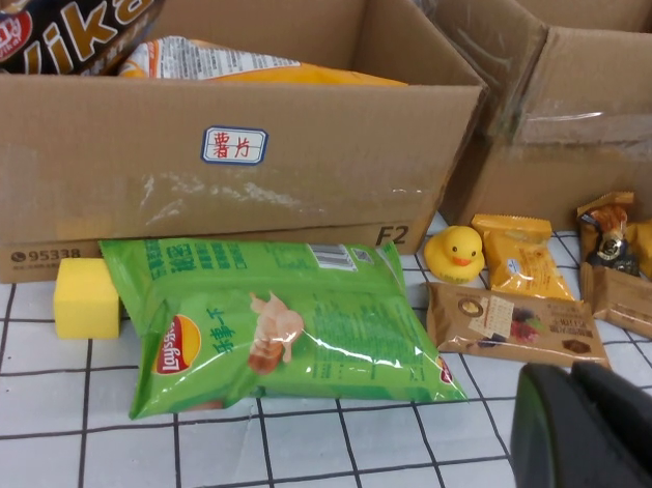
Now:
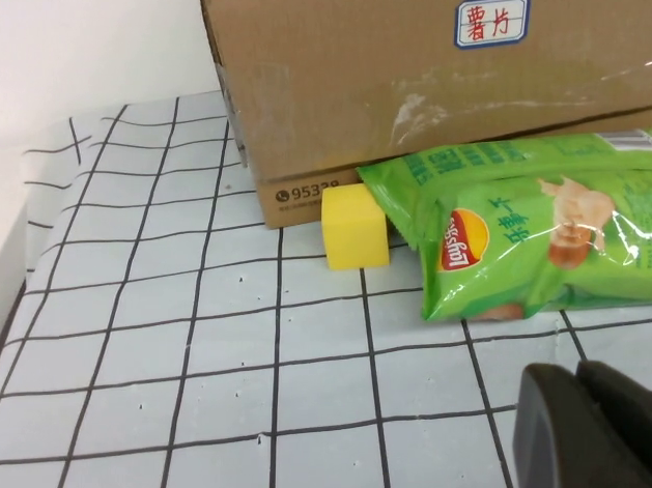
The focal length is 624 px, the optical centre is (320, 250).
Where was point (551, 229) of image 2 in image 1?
[252, 342]
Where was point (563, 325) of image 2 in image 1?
[256, 412]
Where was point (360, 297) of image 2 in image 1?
[83, 371]
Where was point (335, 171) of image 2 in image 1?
[77, 241]
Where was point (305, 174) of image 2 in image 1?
[45, 242]
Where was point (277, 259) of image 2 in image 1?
[4, 320]
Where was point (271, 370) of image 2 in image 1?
out of view
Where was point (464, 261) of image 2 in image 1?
[176, 367]
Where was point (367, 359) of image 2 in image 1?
[79, 437]
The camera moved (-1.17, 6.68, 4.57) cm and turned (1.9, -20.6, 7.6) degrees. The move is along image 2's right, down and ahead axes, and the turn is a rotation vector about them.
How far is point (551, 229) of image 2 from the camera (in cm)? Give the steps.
Same point in image 1: (252, 342)
Lens distortion: small
Corrected for the turn = (252, 342) rotated by (-1.9, 20.6, -7.6) degrees = (495, 360)
Disparity in y = 360 - 229 = 131 px
Pixels from centre = 360 - 250 = 110 px
Depth = (focal length * move down - pixels from centre * move ahead) / disparity = (624 * 6.68 - 110 * 4.57) / 131 = (4168.32 - 502.7) / 131 = 3665.62 / 131 = 28.0 cm
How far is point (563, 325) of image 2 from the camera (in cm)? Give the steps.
Same point in image 1: (256, 412)
Lens distortion: small
Corrected for the turn = (256, 412) rotated by (-1.9, 20.6, -7.6) degrees = (509, 433)
Disparity in y = 433 - 325 = 108 px
Pixels from centre = 433 - 250 = 183 px
Depth = (focal length * move down - pixels from centre * move ahead) / disparity = (624 * 6.68 - 183 * 4.57) / 108 = (4168.32 - 836.31) / 108 = 3332.01 / 108 = 30.9 cm
